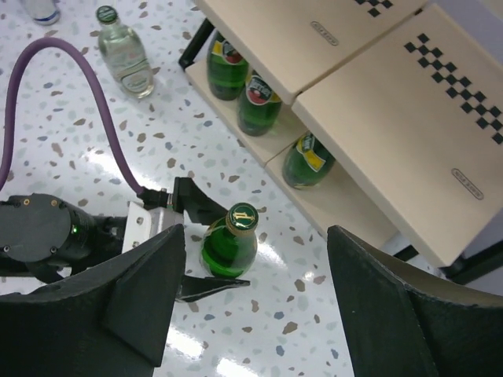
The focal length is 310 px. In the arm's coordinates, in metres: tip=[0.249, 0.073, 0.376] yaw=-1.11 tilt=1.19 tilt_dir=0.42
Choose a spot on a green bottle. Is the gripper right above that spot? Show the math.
Green bottle: at (229, 243)
Spot straight below the gripper: (238, 263)
Offset right in the image ≈ -0.011 m
Offset up in the image ≈ 0.019 m
Image right, in the arm's axes = (cos(yaw), sin(yaw)) = (cos(-1.11), sin(-1.11)) = (0.445, -0.896)
Image up, in the arm's axes = (-sin(yaw), cos(yaw)) = (0.896, 0.445)
Move = offset right · image right + offset up · image up = -0.011 · (0.445, -0.896) + 0.019 · (0.896, 0.445) = (0.012, 0.018) m
Target = tip + move = (0.249, 0.073) + (0.012, 0.018) = (0.261, 0.091) m
Length of the move = √(0.012² + 0.018²) = 0.022 m
Lined up (within 0.02 m)? 0.022 ≥ 0.02, so no
